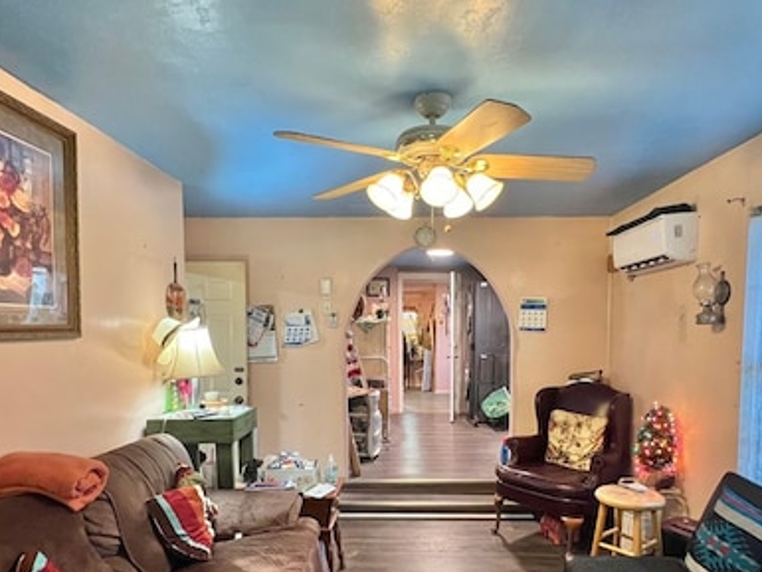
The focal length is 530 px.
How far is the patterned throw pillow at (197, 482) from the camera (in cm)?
279.1
